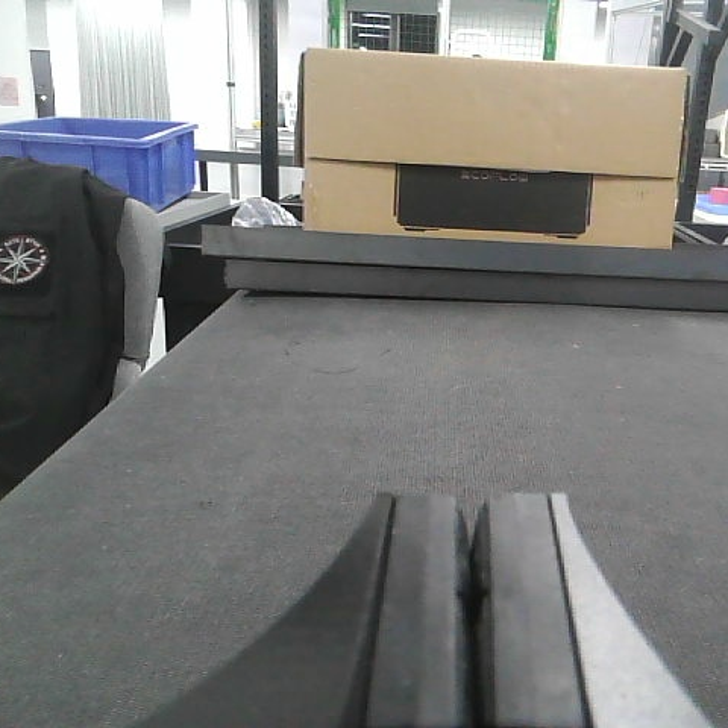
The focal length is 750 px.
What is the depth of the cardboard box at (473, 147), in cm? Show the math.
Actual size ≈ 44.9 cm
Opposite edges: (305, 139), (678, 158)
Apparent size = √((678 − 305)² + (158 − 139)²) = 373 px
Depth = focal length × actual size ÷ apparent size = 750 × 44.9 ÷ 373 = 90.3 cm
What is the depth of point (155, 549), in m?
0.395
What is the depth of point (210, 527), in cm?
41.9
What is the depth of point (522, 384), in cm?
65.5
